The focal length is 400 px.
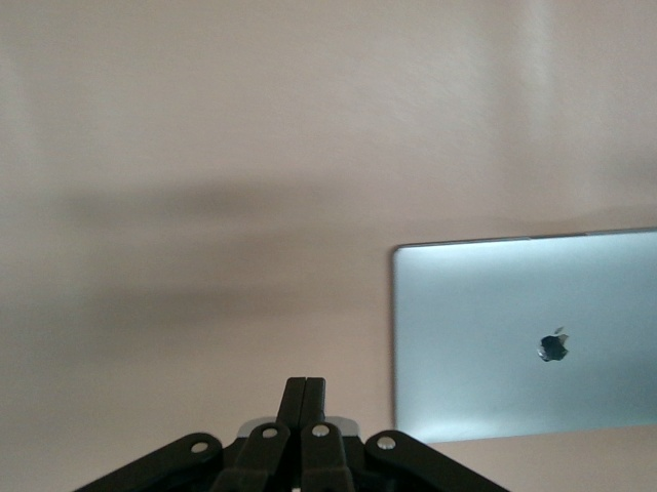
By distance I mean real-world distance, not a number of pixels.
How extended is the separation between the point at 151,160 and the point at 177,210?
4.6 centimetres

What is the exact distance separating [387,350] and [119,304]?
0.255 metres

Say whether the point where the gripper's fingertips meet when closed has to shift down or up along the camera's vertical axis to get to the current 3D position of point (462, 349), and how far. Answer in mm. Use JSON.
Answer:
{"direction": "down", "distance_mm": 33}

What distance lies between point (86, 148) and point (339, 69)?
21.8 centimetres

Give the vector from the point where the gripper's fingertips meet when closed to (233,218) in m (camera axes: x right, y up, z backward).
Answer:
(-0.075, 0.090, -0.183)

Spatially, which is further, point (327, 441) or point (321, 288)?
point (321, 288)

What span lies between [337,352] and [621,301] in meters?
0.277

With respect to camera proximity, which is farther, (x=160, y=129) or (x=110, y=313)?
(x=110, y=313)

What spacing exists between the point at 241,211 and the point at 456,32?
0.751 ft

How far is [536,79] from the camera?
32.8cm

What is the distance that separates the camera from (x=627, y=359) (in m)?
0.396

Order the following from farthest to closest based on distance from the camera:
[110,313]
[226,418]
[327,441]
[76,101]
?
[226,418]
[110,313]
[76,101]
[327,441]

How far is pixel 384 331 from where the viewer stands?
1.256 feet

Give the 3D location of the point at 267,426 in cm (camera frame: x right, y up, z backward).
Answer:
(-1.9, -5.3, -11.9)

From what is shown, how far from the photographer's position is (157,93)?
318mm

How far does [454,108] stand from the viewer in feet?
1.086

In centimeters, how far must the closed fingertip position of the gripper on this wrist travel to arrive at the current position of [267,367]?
23.5

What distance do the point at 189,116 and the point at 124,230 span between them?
0.115m

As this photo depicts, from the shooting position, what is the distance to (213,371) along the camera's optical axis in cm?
38.6

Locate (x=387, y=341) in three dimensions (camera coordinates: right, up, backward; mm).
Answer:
(54, -89, -386)

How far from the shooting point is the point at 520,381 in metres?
0.396

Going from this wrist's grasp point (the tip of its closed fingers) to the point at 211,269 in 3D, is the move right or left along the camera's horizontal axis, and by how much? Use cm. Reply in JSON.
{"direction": "left", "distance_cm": 9.8}

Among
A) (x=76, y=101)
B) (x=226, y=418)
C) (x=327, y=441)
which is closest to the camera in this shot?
(x=327, y=441)

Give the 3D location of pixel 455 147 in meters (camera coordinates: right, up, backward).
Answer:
(0.106, 0.089, -0.339)

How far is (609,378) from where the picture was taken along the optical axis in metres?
0.400

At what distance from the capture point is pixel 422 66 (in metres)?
0.321
